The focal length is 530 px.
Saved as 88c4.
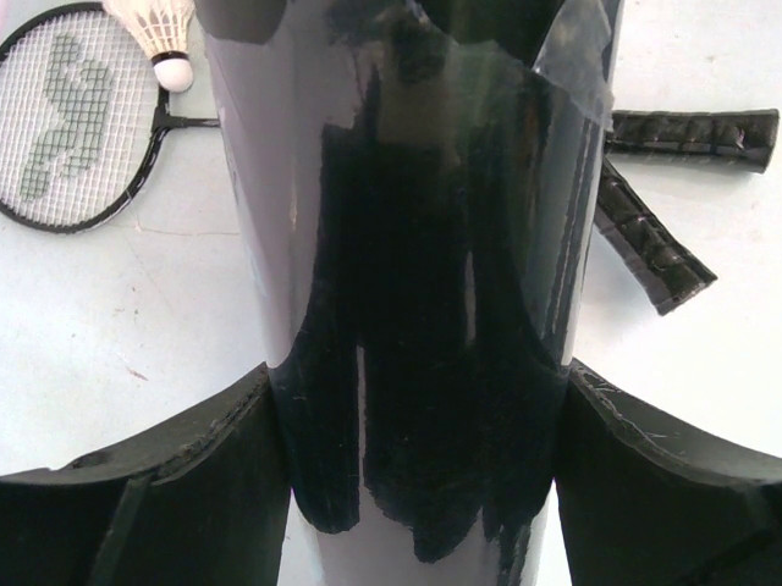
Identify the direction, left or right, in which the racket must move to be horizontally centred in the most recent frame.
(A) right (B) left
B
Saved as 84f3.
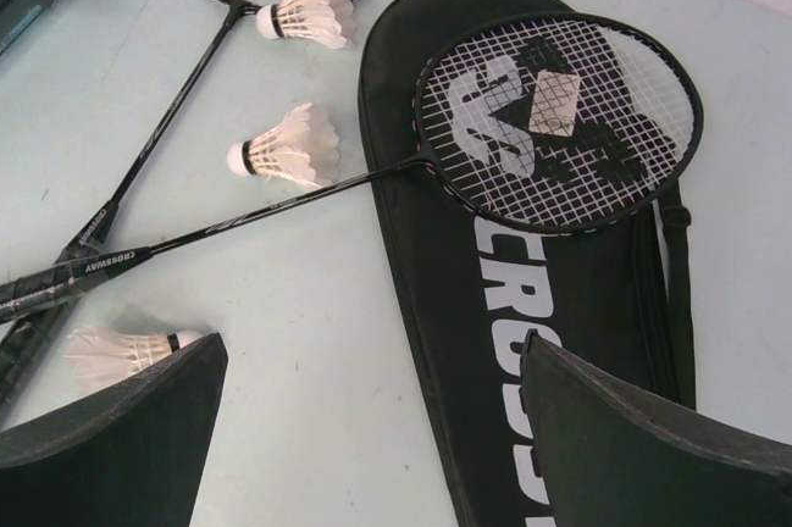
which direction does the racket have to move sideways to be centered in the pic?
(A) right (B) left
B
